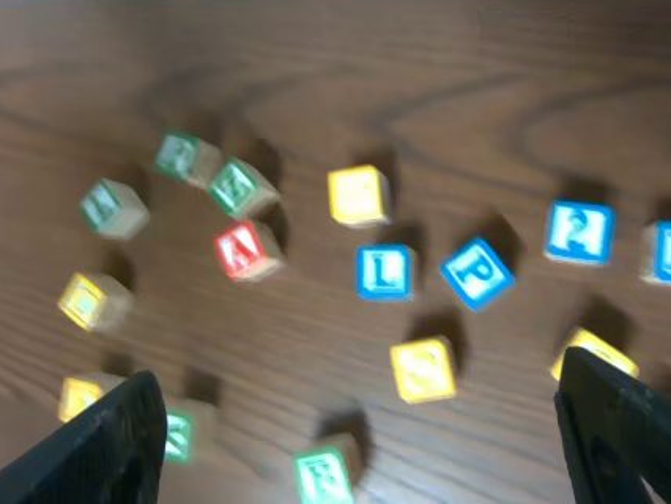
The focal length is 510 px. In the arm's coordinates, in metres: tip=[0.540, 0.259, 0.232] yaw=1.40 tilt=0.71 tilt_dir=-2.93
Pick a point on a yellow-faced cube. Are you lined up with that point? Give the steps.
Yellow-faced cube: pixel (422, 356)
Spot straight below the gripper: (465, 356)
Error right in the image ≈ -0.021 m
Error up in the image ≈ 0.002 m
Image right, in the arm's axes = (cos(yaw), sin(yaw)) = (cos(1.40), sin(1.40)) = (0.170, 0.985)
Image up, in the arm's axes = (-sin(yaw), cos(yaw)) = (-0.985, 0.170)
Move = error right * image right + error up * image up = -0.021 * (0.170, 0.985) + 0.002 * (-0.985, 0.170) = (-0.006, -0.020) m
Target = tip + move = (0.540, 0.259) + (-0.006, -0.020) = (0.534, 0.239) m
Length of the move = sqrt((-0.006)^2 + (-0.020)^2) = 0.021 m
Lined up (within 0.02 m)? 0.021 >= 0.02, so no
